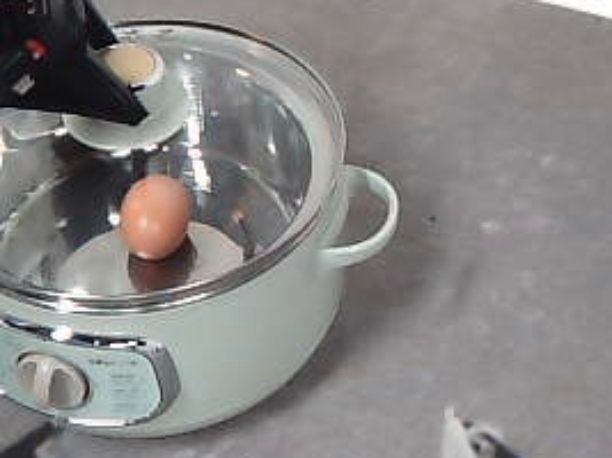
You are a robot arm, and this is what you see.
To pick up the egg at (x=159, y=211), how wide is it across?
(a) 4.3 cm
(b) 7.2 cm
a

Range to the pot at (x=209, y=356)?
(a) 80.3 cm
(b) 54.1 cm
b

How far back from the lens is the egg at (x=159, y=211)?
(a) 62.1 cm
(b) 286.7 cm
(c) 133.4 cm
a

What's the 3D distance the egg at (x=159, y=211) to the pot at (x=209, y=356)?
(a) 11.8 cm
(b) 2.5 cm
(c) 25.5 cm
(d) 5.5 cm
a

